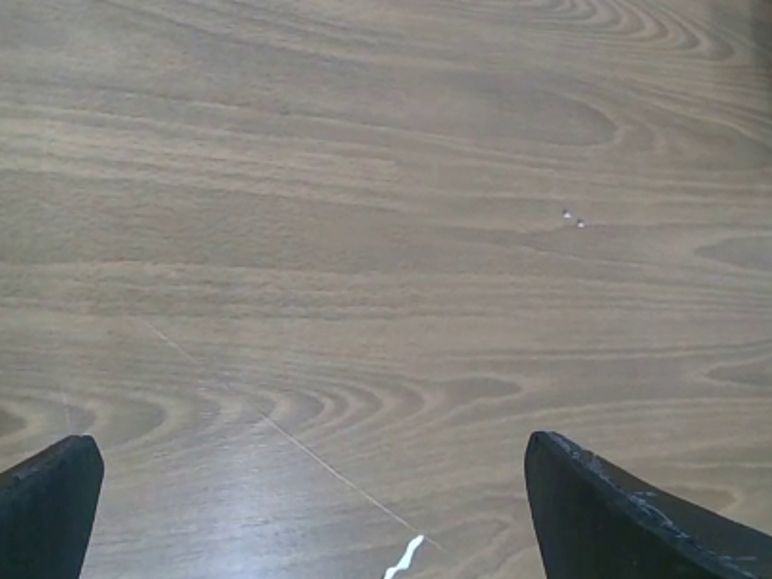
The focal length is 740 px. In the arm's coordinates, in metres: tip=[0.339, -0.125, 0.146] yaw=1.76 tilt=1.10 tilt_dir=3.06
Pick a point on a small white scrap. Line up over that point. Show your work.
Small white scrap: at (411, 549)
Where the gripper would land: (138, 458)
Error right in the picture ≈ 0.120 m
Error up in the picture ≈ -0.040 m
Picture right, in the arm's axes = (cos(yaw), sin(yaw)) = (cos(1.76), sin(1.76)) = (-0.188, 0.982)
Picture up, in the arm's axes = (-sin(yaw), cos(yaw)) = (-0.982, -0.188)
Move = error right × picture right + error up × picture up = 0.120 × (-0.188, 0.982) + (-0.040) × (-0.982, -0.188) = (0.017, 0.125) m
Target = tip + move = (0.339, -0.125) + (0.017, 0.125) = (0.356, 0.000) m
Distance to move = √(0.017² + 0.125²) = 0.126 m
Lined up to begin with (within 0.02 m)? 0.126 ≥ 0.02, so no
